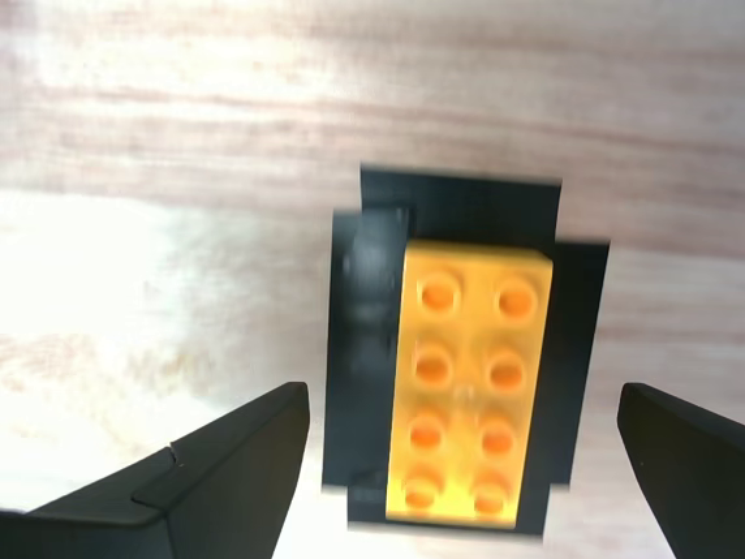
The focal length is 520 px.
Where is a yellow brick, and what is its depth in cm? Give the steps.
Location: (473, 315)
Opposite edges: (396, 379), (534, 390)
Apparent size = √((534 - 396)² + (390 - 379)²) = 138 px
Actual size ≈ 3.2 cm
Depth = focal length × actual size / apparent size = 520 × 3.2 / 138 = 12.1 cm
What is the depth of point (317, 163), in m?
0.129
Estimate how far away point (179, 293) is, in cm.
13.8
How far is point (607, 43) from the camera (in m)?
0.122
